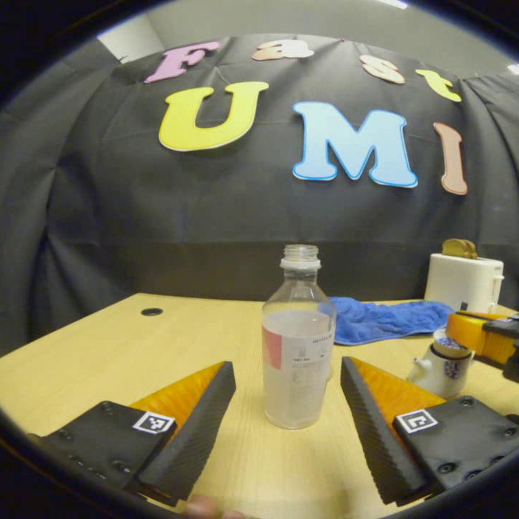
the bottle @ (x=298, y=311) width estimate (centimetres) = 5.5
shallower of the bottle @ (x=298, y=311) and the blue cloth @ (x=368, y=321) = bottle
